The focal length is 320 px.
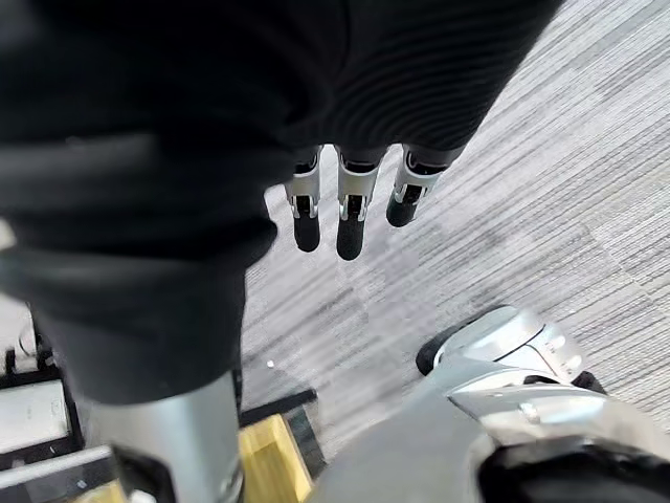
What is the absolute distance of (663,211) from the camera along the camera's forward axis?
1.419 feet

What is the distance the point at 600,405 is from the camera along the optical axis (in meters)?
0.142

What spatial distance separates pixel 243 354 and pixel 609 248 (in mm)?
712

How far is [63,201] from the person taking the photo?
0.123 ft

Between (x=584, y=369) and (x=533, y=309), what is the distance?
0.338ft

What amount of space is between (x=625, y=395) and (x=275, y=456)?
537 millimetres

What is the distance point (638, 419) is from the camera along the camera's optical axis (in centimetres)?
14.3

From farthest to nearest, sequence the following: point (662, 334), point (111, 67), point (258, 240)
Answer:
1. point (662, 334)
2. point (258, 240)
3. point (111, 67)

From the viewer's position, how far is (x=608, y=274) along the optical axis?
45.3 cm

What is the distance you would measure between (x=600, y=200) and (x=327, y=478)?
0.564 m

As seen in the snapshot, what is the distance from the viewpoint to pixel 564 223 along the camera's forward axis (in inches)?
19.06

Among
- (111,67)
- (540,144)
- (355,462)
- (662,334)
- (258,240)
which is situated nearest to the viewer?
(111,67)

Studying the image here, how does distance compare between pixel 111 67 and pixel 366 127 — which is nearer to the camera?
pixel 111 67

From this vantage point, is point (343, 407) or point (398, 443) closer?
point (398, 443)

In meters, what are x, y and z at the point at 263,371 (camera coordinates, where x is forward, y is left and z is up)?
(0.709, 0.138, -0.244)

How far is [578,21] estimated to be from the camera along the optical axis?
1.660 feet

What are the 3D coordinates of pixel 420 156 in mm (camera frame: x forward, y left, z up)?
(119, -36, 40)

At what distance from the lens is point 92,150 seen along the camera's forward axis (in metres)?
0.036

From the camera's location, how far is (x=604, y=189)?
0.467 metres

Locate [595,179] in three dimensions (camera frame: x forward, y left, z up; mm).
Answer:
(473, -409, 126)

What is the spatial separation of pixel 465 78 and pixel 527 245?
527 millimetres

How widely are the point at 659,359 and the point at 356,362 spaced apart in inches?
17.31

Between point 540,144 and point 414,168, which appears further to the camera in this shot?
point 540,144
